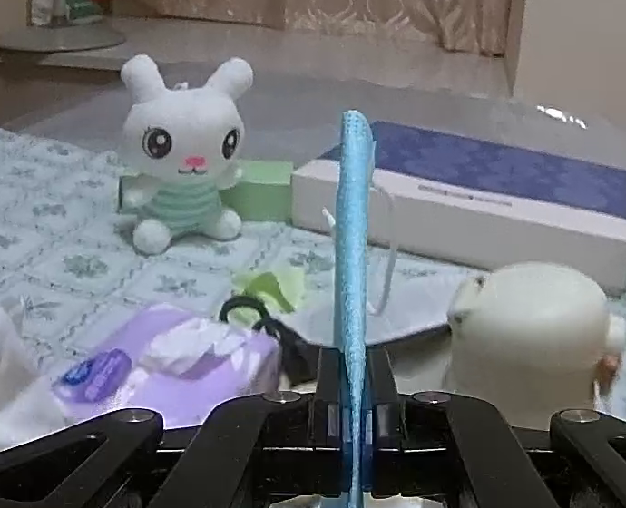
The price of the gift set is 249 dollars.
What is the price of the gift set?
The gift set costs 249 dollars.
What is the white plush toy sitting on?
A pale floral cloth
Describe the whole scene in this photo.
A black gripper holds a folded light blue item upright in front of a surface covered with a pale floral cloth. Behind it are a white bunny plush, a purple tissue pack, a long box with a blue patterned top and a rounded cream-coloured object. Curtains and a shiny floor are visible in the background.
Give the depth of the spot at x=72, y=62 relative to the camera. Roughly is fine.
Maybe 158 centimeters.
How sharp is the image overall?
Somewhat soft and grainy
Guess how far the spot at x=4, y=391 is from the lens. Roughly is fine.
Roughly 24 centimeters from the viewpoint.
